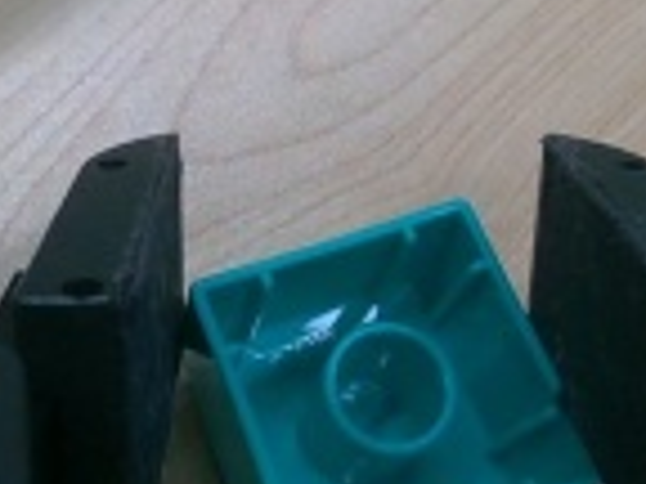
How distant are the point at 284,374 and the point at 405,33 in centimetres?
7.0

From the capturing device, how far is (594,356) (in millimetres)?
88

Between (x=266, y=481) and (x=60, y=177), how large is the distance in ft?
0.182

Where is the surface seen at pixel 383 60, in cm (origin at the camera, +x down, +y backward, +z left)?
(-2.6, -13.9, -0.8)

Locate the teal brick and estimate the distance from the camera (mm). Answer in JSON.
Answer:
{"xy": [397, 396], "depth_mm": 90}

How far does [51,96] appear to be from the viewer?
125 mm

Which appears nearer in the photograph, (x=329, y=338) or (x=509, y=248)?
(x=329, y=338)

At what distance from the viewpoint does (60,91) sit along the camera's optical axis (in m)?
0.126

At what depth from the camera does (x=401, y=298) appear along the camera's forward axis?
9.4cm

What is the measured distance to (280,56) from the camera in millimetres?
135

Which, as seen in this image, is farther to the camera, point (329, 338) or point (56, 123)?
point (56, 123)

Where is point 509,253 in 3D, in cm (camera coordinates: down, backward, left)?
(0.1, -13.0, -2.4)

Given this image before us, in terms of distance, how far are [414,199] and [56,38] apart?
5.3 centimetres

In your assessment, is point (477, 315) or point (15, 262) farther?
point (15, 262)

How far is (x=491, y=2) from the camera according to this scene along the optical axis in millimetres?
147

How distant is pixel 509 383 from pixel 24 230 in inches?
2.39

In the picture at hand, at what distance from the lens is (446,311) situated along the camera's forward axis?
0.307ft

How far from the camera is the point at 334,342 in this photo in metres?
0.088
